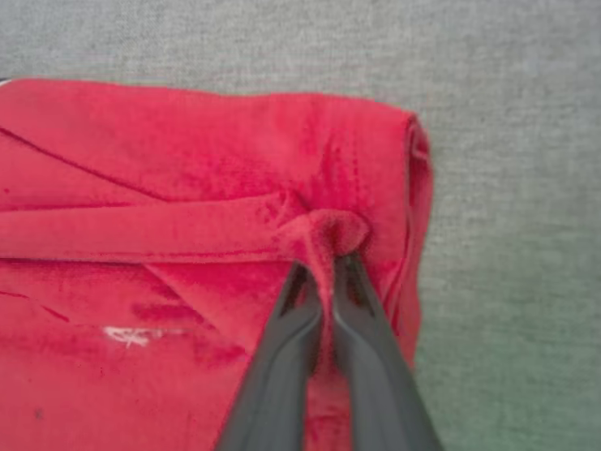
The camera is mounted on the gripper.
**Question:** If I'm looking through this camera, how far away is pixel column 27, row 34 in centimetres?
**Answer:** About 15.7 cm.

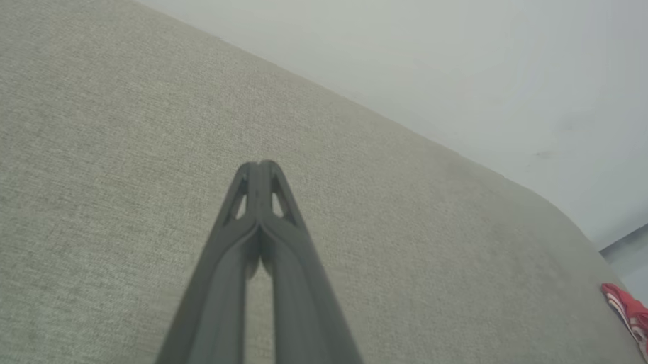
**Question:** If I'm looking through this camera, how far away is pixel column 471, row 98 in centimetres?
**Answer:** About 74.7 cm.

